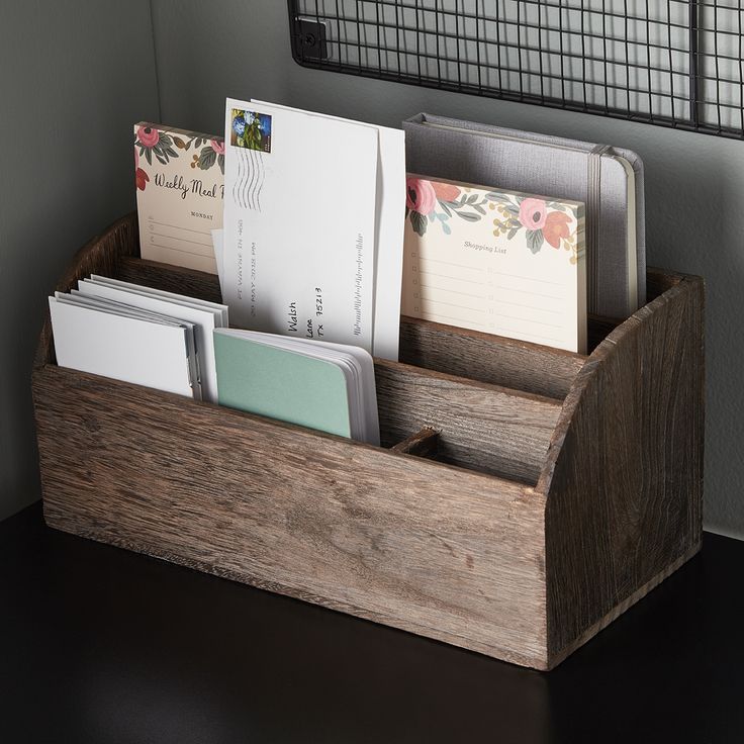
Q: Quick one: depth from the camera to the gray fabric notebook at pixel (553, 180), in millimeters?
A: 1524mm
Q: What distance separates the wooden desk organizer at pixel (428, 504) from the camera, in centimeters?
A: 145.1cm
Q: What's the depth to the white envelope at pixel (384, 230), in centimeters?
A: 153.5cm
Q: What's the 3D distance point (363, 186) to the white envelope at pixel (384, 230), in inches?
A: 1.4in
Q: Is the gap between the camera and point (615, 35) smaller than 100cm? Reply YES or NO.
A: NO
